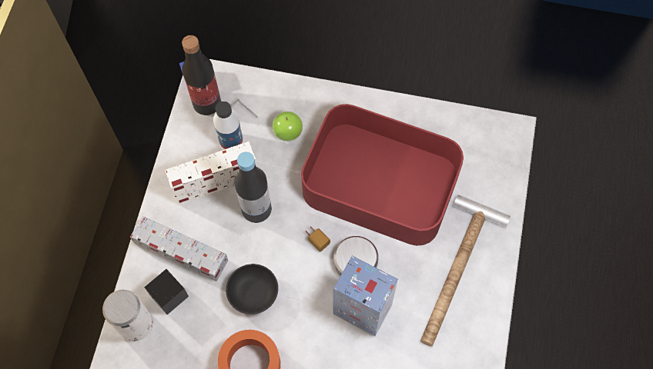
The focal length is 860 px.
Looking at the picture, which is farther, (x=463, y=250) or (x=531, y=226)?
(x=531, y=226)

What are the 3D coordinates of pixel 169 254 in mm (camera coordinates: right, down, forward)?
(-298, 133, 1630)

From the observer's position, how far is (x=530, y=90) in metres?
2.510

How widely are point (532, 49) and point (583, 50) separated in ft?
0.494

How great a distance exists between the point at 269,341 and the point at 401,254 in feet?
1.020

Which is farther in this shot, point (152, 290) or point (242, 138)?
point (242, 138)

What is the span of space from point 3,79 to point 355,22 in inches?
47.77

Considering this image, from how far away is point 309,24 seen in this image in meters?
2.607

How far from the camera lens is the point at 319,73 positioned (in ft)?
8.327

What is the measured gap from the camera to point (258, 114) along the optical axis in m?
1.792

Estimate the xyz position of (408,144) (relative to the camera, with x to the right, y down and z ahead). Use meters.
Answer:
(0.167, -0.081, 1.757)

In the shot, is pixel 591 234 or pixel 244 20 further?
pixel 244 20

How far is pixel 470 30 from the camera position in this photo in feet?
8.510

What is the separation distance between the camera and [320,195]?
1.627 metres

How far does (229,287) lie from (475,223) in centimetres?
48.8

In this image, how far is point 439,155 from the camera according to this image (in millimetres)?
1747

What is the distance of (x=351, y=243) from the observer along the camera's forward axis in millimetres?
1640
